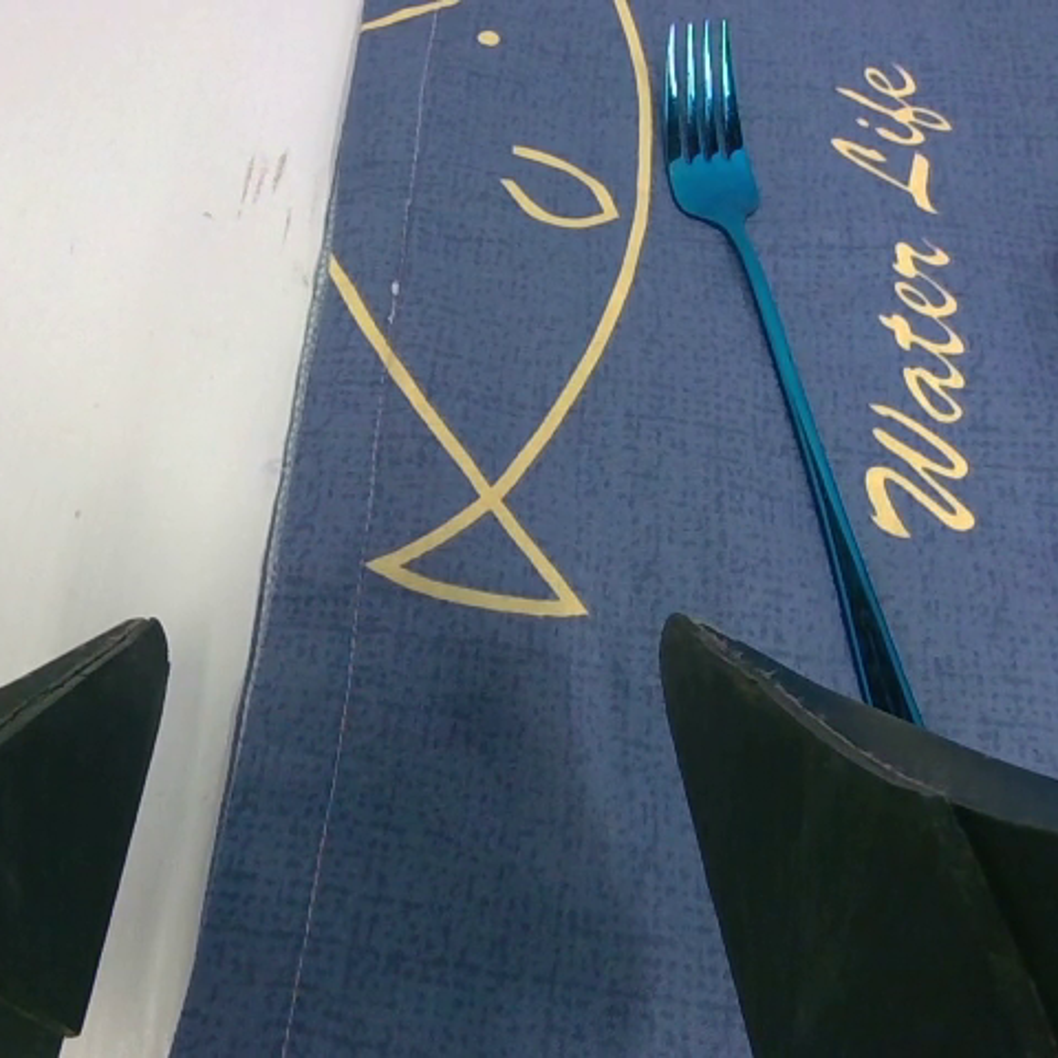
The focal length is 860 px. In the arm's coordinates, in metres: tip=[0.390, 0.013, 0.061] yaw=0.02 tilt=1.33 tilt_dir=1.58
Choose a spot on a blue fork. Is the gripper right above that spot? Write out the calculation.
Blue fork: at (708, 159)
Where the gripper would land: (408, 695)
Offset right in the image ≈ 0.084 m
Offset up in the image ≈ 0.150 m
Image right, in the arm's axes = (cos(yaw), sin(yaw)) = (cos(0.02), sin(0.02)) = (1.000, 0.020)
Image up, in the arm's axes = (-sin(yaw), cos(yaw)) = (-0.020, 1.000)
Move = offset right × image right + offset up × image up = 0.084 × (1.000, 0.020) + 0.150 × (-0.020, 1.000) = (0.081, 0.152) m
Target = tip + move = (0.390, 0.013) + (0.081, 0.152) = (0.471, 0.165) m
Length of the move = √(0.081² + 0.152²) = 0.172 m
Lined up (within 0.02 m)? 0.172 ≥ 0.02, so no
